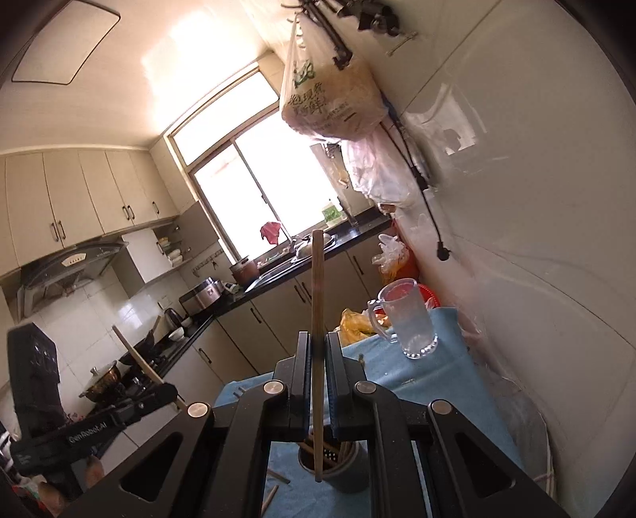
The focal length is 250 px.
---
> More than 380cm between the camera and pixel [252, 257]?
no
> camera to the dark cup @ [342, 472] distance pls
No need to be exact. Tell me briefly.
Depth: 22cm.
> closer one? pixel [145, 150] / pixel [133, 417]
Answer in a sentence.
That would be pixel [133, 417].
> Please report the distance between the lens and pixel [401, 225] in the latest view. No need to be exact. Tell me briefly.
Roughly 115cm from the viewpoint.
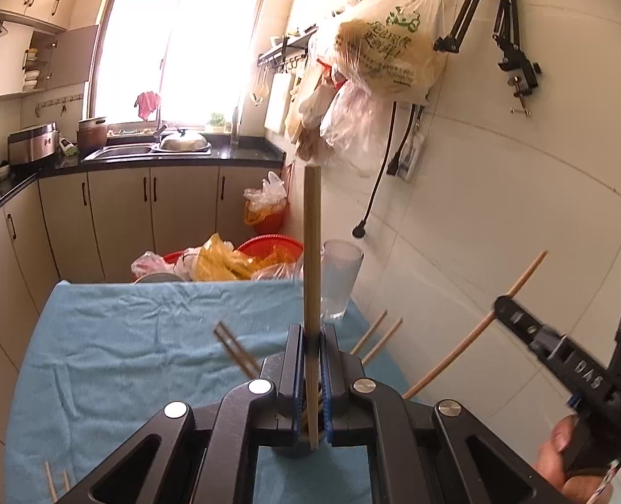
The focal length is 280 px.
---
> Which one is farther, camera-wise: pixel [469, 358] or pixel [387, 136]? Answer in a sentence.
Pixel [387, 136] is further.
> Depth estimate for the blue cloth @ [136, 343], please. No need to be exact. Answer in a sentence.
The camera is 38cm from the blue cloth @ [136, 343].
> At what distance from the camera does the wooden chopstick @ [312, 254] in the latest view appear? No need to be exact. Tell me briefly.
Estimated at 11cm.
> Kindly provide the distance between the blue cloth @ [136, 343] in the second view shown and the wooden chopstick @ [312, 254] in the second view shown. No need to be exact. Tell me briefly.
Somewhere around 43cm.
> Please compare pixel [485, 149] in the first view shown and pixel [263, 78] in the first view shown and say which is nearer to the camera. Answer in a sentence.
That would be pixel [485, 149] in the first view shown.
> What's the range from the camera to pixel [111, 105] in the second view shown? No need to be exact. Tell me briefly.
131cm, roughly.
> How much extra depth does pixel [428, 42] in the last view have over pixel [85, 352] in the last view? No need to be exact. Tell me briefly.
by 6cm
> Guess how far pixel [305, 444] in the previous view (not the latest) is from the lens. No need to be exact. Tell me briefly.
Approximately 27cm.
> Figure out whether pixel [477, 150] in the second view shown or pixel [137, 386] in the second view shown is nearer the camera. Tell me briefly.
Should be pixel [137, 386] in the second view shown.
